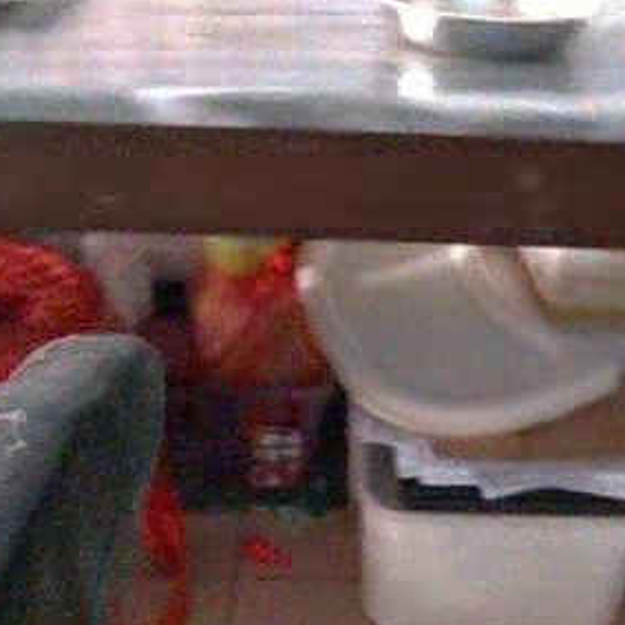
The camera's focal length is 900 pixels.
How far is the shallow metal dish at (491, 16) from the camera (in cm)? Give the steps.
True span ≈ 11.6 cm
Opposite edges: (394, 16), (590, 16)
Apparent span = 590 - 394 = 196 px
Depth = focal length · true span / apparent span = 900 · 11.6 / 196 = 53.3 cm
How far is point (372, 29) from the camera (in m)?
0.589
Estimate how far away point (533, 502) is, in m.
0.932
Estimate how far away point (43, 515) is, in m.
0.067
